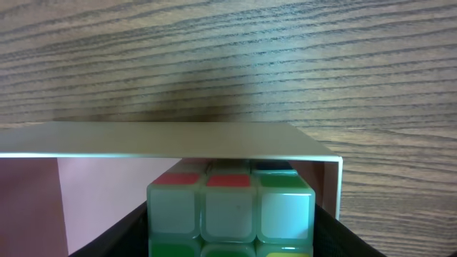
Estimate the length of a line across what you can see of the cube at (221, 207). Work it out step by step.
Real size ≈ 1.7 cm
Opposite edges: (202, 207), (255, 208)
Size in pixels = √((255 - 202)² + (208 - 207)²) = 53 px
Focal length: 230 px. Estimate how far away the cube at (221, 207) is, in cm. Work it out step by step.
Distance = focal length × real size / size in pixels = 230 × 1.7 / 53 = 7.4 cm
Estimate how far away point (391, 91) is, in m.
0.175
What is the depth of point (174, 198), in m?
0.077
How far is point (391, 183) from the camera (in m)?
0.186
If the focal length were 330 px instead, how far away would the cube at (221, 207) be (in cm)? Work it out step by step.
Distance = focal length × real size / size in pixels = 330 × 1.7 / 53 = 10.6 cm
